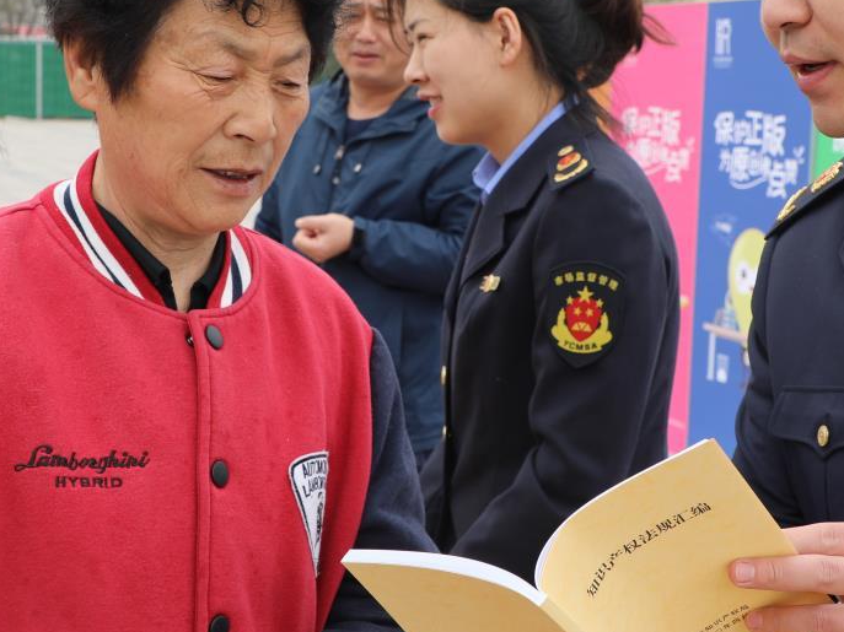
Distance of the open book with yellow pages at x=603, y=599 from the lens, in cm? Roughly 111.1 cm from the viewpoint.
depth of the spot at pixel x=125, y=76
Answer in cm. Around 129.1 cm.
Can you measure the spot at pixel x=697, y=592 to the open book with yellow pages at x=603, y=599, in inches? About 2.3 in, straight-line.
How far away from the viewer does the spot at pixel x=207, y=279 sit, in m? About 1.355 m.
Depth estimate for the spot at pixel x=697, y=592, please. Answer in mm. I'd say 1130 mm.
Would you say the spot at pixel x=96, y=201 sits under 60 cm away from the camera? No
